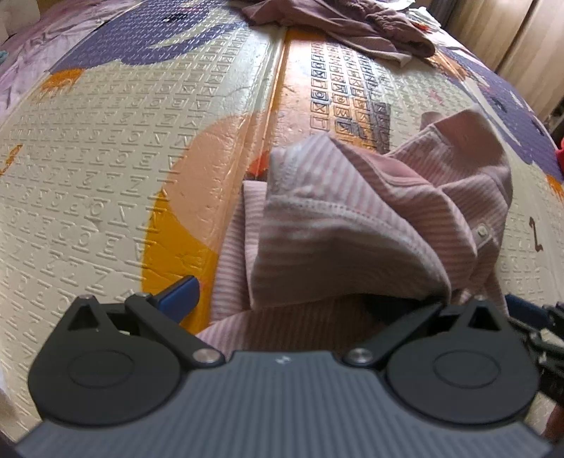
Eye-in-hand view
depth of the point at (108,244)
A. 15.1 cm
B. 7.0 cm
A. 15.1 cm
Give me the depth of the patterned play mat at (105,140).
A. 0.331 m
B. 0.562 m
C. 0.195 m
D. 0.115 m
C. 0.195 m
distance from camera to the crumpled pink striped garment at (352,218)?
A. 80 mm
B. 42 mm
A. 80 mm
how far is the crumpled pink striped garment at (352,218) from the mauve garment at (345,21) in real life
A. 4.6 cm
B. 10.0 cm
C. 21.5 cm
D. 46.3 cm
D. 46.3 cm
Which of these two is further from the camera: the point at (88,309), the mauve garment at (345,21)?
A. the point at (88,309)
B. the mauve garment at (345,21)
B. the mauve garment at (345,21)
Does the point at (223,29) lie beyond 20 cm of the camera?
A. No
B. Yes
B. Yes
